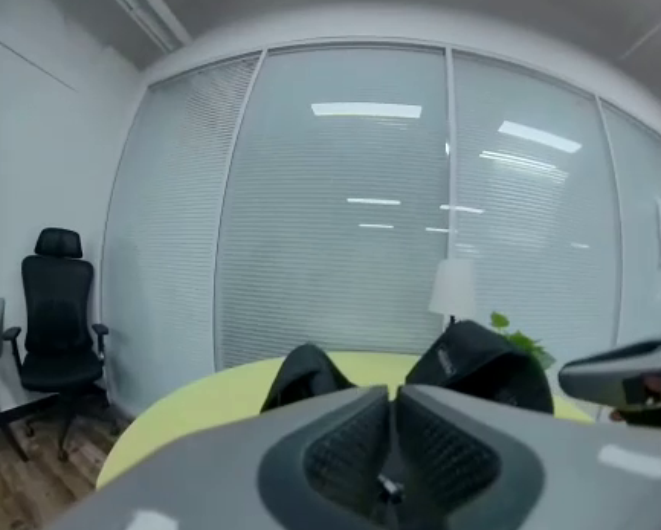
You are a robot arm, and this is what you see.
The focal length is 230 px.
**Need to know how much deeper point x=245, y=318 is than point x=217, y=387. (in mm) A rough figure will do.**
470 mm.

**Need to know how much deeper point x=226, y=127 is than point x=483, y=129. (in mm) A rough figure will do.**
288 mm.

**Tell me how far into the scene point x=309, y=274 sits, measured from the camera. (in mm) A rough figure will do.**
1014 mm.

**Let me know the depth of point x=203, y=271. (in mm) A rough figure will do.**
1124 mm.

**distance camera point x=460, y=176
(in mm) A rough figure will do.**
900 mm.

